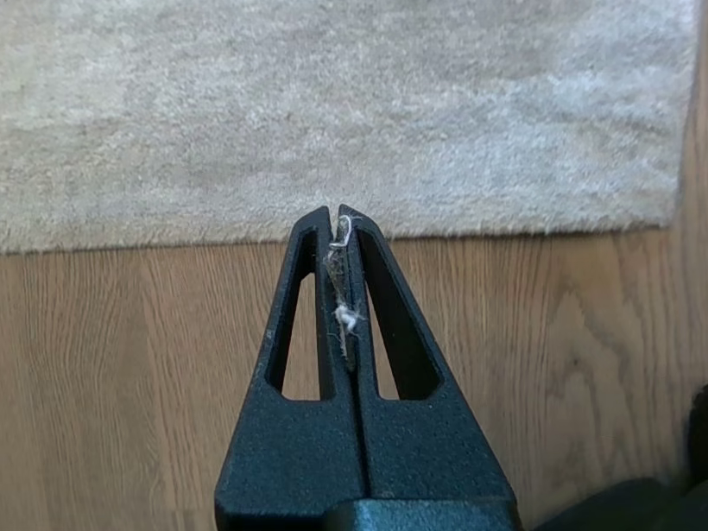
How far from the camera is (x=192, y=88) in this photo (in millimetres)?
490

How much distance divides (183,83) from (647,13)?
39.9 centimetres

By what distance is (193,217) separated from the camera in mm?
511

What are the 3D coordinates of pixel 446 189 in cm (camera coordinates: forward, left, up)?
(50.7, -8.0, 6.7)

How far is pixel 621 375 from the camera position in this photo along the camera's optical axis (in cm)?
56.0

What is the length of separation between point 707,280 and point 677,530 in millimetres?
259

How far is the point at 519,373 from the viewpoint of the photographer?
0.558 meters

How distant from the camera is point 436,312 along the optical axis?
544mm

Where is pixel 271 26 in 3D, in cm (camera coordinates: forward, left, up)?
(48.2, 7.4, 21.1)

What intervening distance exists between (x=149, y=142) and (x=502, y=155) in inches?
12.51

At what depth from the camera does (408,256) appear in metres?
0.532

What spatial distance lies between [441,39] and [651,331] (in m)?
0.331

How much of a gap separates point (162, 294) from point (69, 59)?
0.237 metres

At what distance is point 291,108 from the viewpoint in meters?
0.496

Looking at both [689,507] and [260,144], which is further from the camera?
[260,144]

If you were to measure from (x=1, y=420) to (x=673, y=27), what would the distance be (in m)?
0.739

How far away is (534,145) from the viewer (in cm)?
50.0

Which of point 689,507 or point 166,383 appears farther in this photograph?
point 166,383

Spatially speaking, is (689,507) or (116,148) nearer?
(689,507)

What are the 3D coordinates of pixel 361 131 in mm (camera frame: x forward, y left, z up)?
(502, -5, 119)

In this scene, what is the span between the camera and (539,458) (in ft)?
1.887
